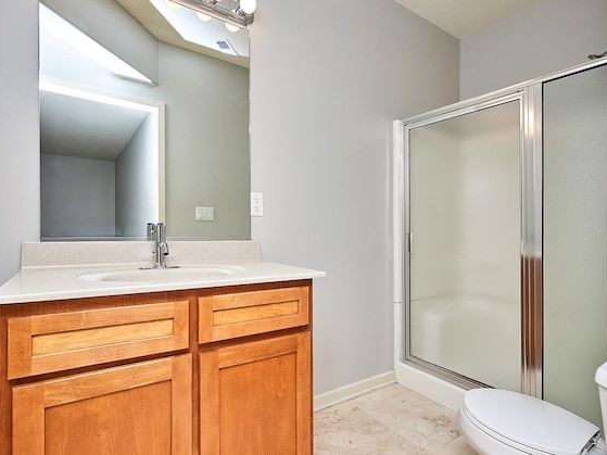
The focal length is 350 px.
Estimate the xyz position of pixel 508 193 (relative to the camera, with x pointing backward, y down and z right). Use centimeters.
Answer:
(-181, -17, 104)

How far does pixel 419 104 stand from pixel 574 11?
1008mm

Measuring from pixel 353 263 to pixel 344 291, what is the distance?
177mm

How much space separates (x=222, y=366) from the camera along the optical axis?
1037 millimetres

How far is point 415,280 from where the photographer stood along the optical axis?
7.30 feet

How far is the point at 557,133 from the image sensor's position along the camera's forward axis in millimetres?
1612

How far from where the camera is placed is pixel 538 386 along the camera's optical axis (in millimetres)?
1664

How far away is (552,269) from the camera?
1622 mm

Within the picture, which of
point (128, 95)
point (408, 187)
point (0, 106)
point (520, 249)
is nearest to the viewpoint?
point (0, 106)

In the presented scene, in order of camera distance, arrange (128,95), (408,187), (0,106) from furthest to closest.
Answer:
1. (408,187)
2. (128,95)
3. (0,106)

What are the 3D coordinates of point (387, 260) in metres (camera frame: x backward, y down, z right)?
(-2.26, 0.21, 0.53)

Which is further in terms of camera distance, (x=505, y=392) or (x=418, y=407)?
(x=418, y=407)

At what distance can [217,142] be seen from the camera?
1.66 m

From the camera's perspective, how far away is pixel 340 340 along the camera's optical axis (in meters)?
2.04

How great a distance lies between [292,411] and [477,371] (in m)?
1.24

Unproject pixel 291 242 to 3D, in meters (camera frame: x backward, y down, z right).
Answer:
(-1.84, 0.08, -0.07)

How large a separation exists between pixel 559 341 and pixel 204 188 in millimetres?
1761

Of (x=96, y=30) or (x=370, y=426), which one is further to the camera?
(x=370, y=426)

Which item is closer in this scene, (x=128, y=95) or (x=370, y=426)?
(x=128, y=95)

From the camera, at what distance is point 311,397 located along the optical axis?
123cm

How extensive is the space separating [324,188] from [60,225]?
1.27 m

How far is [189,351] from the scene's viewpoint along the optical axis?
99 cm

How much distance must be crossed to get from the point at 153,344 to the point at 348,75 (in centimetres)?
180
